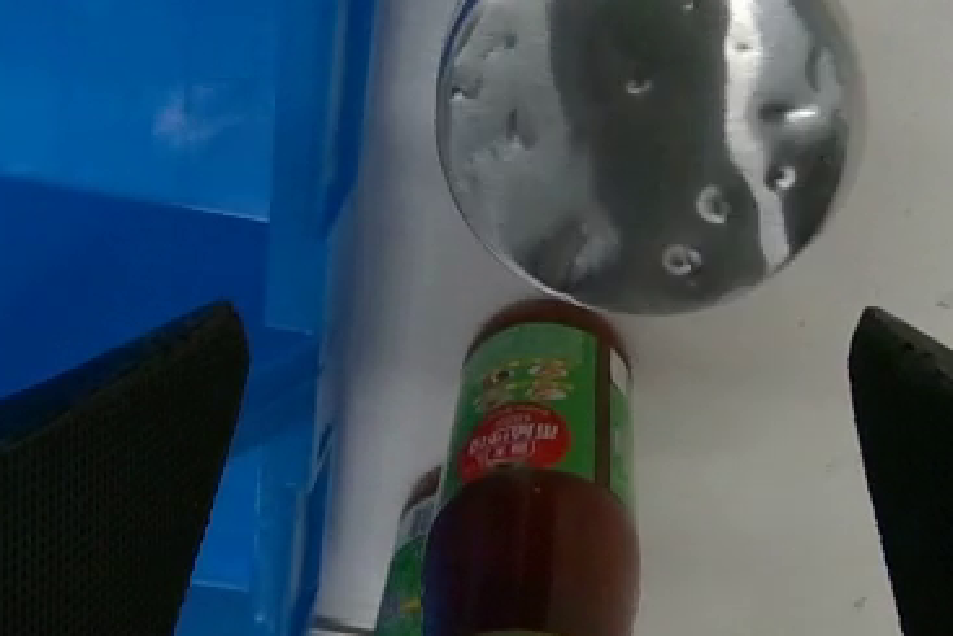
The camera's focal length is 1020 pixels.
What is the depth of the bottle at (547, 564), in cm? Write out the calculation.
Real size: about 4.9 cm
Opposite edges: (426, 560), (636, 568)
Apparent size = sqrt((636 - 426)^2 + (568 - 560)^2) = 210 px
Distance from the camera = focal length * real size / apparent size = 1020 * 4.9 / 210 = 23.8 cm
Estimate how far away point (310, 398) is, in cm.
27.1
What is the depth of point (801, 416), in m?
0.34
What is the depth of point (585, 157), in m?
0.14
